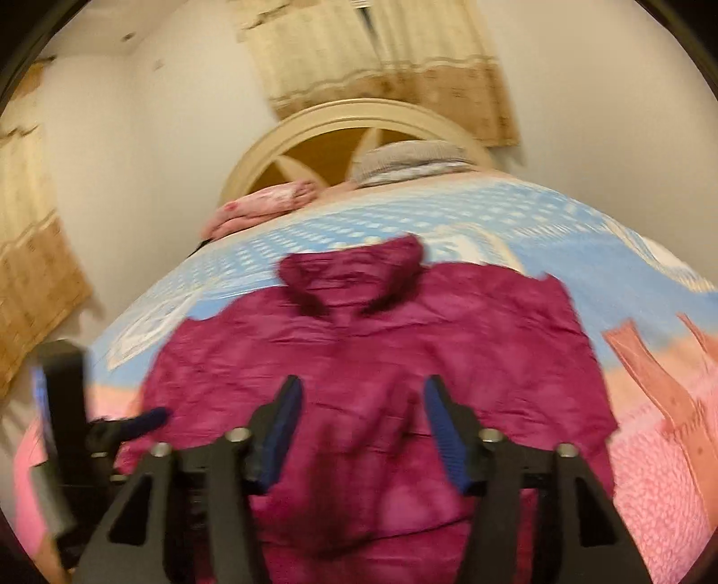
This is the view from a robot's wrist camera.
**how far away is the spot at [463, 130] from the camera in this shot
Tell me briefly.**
That's 1.29 m.

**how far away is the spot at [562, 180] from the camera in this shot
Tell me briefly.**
That's 1.34 m.

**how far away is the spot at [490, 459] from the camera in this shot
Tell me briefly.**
That's 0.06 m.

